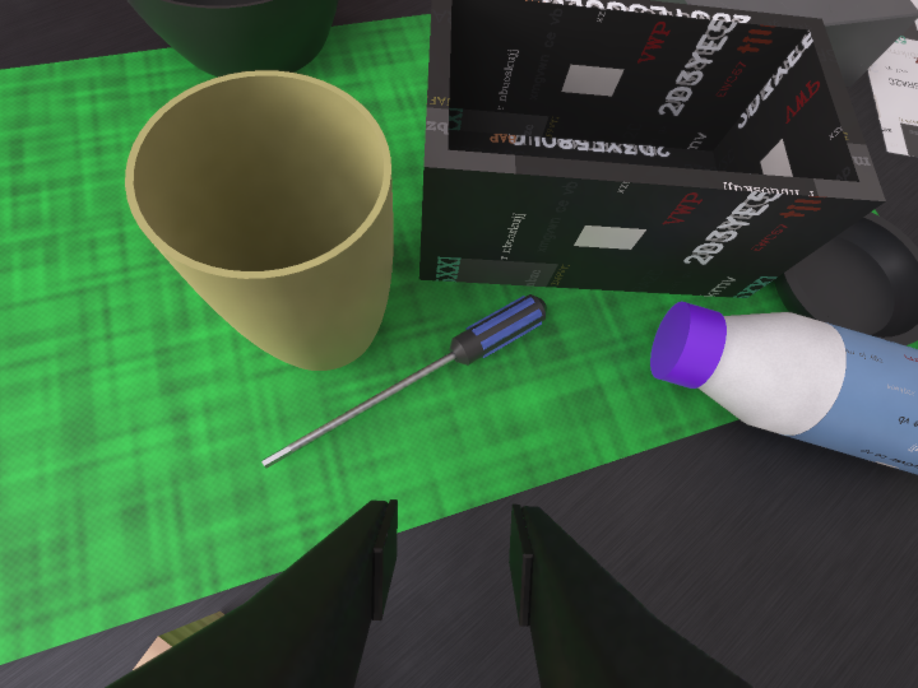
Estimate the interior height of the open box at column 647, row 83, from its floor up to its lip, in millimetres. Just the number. 63
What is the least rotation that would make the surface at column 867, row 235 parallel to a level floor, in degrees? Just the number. 66
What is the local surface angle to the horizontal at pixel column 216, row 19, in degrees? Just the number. 84
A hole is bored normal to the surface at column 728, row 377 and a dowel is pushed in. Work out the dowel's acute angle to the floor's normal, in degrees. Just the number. 58
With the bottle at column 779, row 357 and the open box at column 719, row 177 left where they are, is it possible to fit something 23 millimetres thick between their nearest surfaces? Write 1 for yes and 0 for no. 0
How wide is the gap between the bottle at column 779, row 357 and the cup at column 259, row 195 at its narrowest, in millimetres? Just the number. 102
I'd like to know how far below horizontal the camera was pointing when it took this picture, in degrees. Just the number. 68
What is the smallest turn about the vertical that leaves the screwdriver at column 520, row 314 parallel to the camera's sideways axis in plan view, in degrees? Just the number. 33
